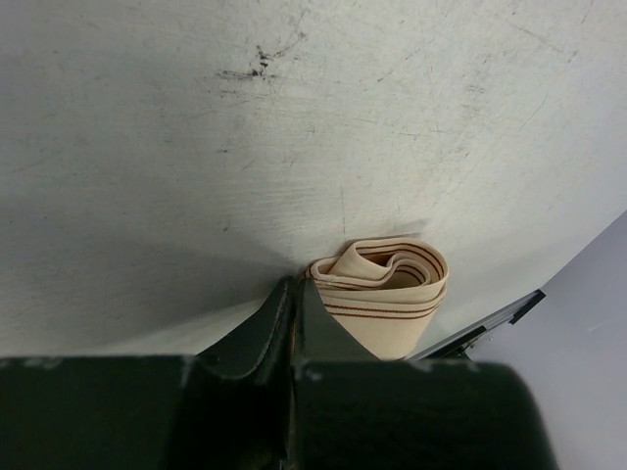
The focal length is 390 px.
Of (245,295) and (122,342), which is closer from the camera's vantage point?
(122,342)

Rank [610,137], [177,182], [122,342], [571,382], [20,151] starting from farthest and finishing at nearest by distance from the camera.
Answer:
1. [571,382]
2. [610,137]
3. [122,342]
4. [177,182]
5. [20,151]

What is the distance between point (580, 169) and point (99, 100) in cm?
31.1

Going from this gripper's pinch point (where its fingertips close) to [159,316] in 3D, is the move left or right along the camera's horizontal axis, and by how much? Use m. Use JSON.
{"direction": "left", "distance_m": 0.043}

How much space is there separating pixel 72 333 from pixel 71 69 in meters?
0.074

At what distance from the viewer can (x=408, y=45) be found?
0.098m

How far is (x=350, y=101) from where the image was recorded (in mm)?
100

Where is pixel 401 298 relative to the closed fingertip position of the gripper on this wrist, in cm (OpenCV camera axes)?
(4.1, 0.7, 0.6)

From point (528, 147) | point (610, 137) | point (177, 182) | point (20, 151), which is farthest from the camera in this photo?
point (610, 137)

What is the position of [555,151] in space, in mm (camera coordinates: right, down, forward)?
(139, -50, 216)

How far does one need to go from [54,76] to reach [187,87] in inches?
0.86

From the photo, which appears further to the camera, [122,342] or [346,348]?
[122,342]

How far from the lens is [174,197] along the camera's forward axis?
91 millimetres

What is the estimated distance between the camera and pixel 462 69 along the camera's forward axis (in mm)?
117

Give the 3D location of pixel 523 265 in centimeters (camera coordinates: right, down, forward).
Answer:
(23.6, 2.9, 42.5)

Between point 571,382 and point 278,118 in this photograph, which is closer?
point 278,118

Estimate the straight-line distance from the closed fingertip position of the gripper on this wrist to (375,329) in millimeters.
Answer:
39

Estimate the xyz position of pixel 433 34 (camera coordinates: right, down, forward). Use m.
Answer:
(0.032, -0.054, 0.100)

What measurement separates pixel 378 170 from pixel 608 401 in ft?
2.681

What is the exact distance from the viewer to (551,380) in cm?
75.5

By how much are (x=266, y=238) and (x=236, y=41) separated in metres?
0.063

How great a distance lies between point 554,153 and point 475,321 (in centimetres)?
35.7

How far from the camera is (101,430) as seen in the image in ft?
0.098

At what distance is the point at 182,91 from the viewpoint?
0.243ft

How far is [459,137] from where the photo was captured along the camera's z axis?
0.477 feet

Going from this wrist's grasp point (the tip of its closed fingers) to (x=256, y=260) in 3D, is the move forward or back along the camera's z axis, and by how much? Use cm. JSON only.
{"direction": "back", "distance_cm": 2.1}

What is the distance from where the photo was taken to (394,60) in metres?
0.099
